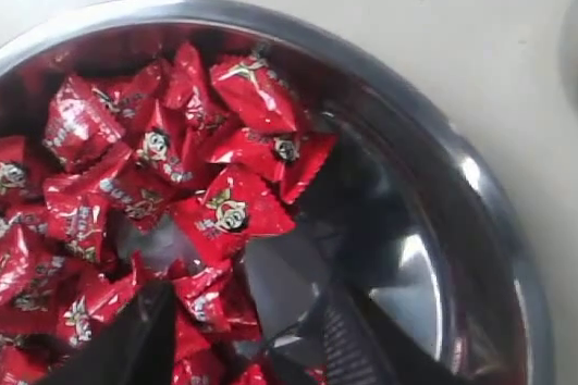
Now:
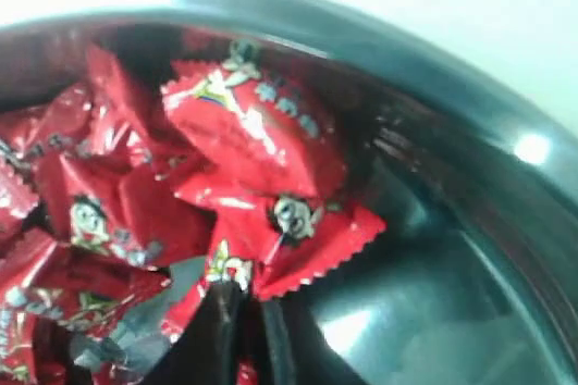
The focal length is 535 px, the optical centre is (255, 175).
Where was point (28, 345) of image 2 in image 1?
[100, 230]
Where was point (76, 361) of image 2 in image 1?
[121, 256]
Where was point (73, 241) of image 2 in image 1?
[143, 158]
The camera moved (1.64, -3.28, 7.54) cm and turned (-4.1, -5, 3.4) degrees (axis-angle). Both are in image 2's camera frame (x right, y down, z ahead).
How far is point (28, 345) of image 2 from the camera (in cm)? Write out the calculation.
In image 1: (100, 230)
Lens distortion: small
Corrected for the turn = (100, 230) rotated by (4.1, 5, -3.4) degrees = (152, 198)
Shift in y = 198 - 345 = -147 px
Pixels from centre = 198 - 175 = 23 px
Depth = (focal length · move down - pixels from centre · move ahead) / shift = (535 · (-3.28) - 23 · 7.54) / (-147) = (-1754.8 - 173.42) / (-147) = -1928.22 / (-147) = 13.1 cm
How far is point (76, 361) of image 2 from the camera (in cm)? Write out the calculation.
In image 1: (121, 256)
Lens distortion: small
Corrected for the turn = (121, 256) rotated by (4.1, 5, -3.4) degrees = (174, 222)
Shift in y = 222 - 361 = -139 px
Pixels from centre = 222 - 175 = 47 px
Depth = (focal length · move down - pixels from centre · move ahead) / shift = (535 · (-3.28) - 47 · 7.54) / (-139) = (-1754.8 - 354.38) / (-139) = -2109.18 / (-139) = 15.2 cm
